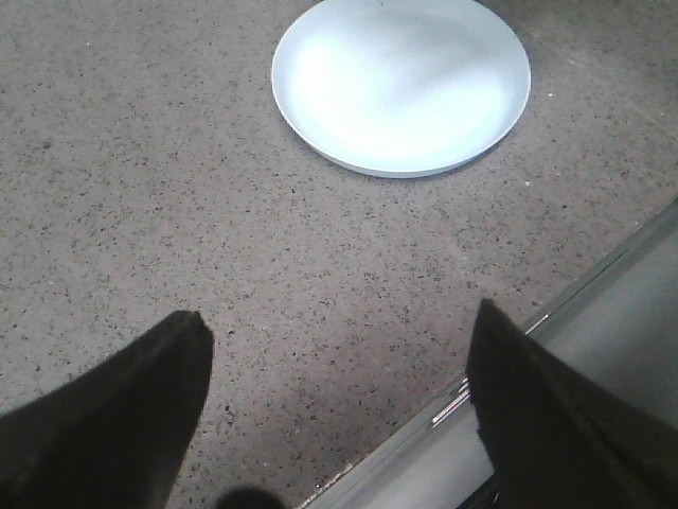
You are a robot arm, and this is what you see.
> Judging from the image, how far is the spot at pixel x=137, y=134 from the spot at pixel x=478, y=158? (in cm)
24.4 centimetres
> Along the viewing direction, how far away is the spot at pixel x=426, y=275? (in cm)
31.6 centimetres
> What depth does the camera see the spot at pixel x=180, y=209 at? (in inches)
13.6 inches
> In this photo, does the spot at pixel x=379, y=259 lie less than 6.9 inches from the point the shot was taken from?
No
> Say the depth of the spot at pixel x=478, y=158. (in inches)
14.1 inches
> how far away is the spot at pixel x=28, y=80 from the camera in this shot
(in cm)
41.0 centimetres
